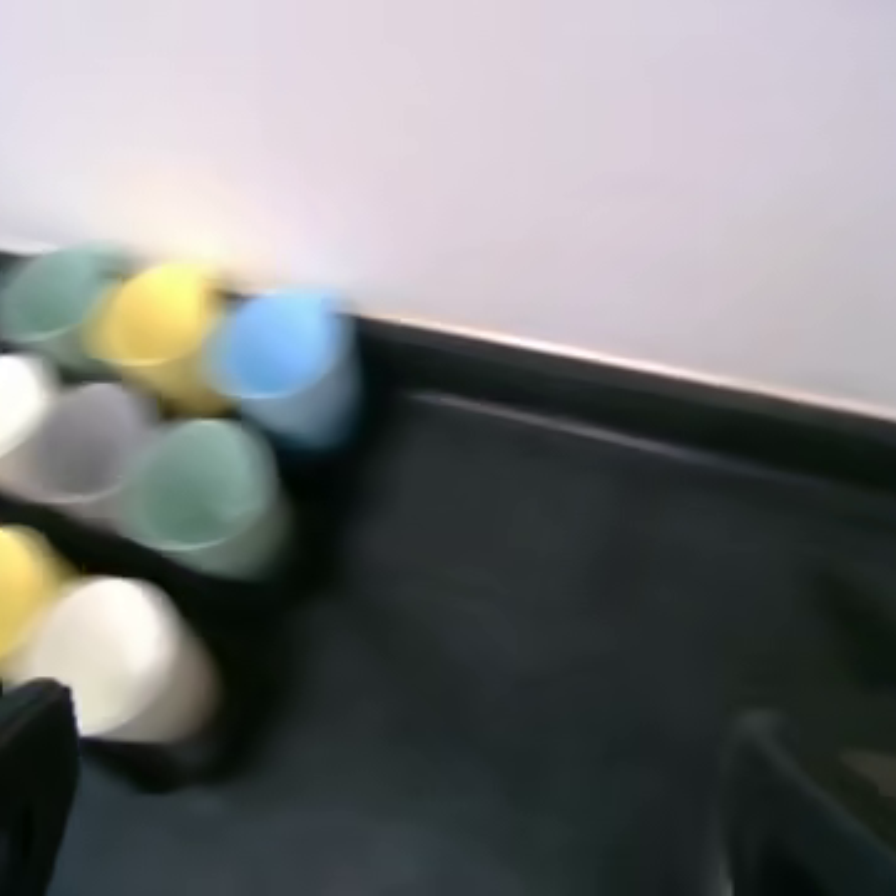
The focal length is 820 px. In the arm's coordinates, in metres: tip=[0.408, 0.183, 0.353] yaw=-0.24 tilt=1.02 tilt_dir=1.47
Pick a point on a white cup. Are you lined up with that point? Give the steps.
White cup: at (115, 645)
Going straight down, the gripper lands at: (553, 856)
Offset right in the picture: about -0.198 m
Offset up in the picture: about 0.085 m
Picture right, in the arm's axes = (cos(yaw), sin(yaw)) = (cos(-0.24), sin(-0.24)) = (0.971, -0.238)
Picture up, in the arm's axes = (-sin(yaw), cos(yaw)) = (0.238, 0.971)
Move = offset right * picture right + offset up * picture up = -0.198 * (0.971, -0.238) + 0.085 * (0.238, 0.971) = (-0.172, 0.130) m
Target = tip + move = (0.408, 0.183) + (-0.172, 0.130) = (0.236, 0.313) m
Distance to move = sqrt((-0.172)^2 + 0.130^2) = 0.216 m
Lined up (within 0.02 m)? 0.216 >= 0.02, so no
